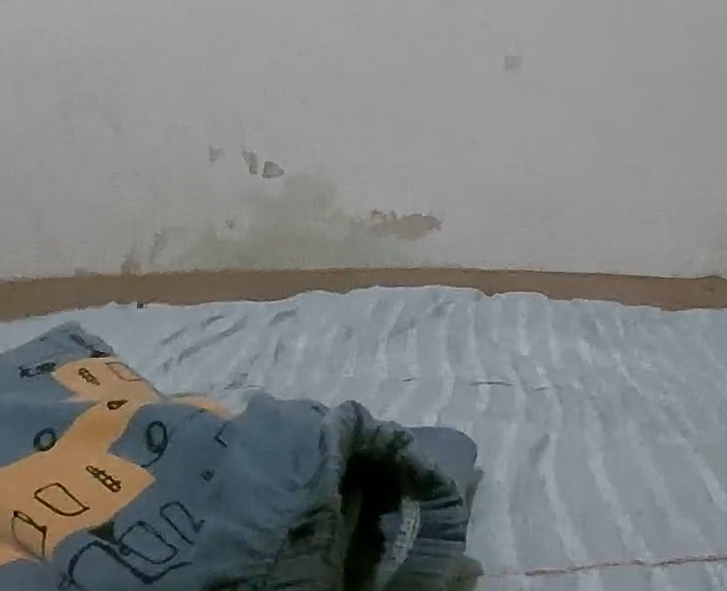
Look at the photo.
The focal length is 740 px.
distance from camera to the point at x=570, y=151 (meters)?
The depth is 1.404 m.
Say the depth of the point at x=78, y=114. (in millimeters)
1586 mm.
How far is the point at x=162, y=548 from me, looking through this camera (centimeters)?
Close to 15.2 cm.
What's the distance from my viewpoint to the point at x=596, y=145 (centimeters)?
Its depth is about 139.4 cm.
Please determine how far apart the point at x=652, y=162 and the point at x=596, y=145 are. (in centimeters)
It's about 11.5 cm.
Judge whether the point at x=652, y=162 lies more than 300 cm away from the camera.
nope
